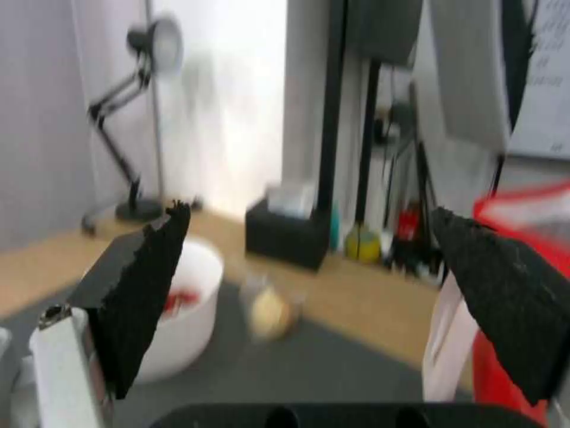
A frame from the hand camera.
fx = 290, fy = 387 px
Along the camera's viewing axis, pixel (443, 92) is 1.72 m out.
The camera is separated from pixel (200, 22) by 0.89 m.
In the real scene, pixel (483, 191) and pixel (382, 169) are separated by 1.28 m, point to point.
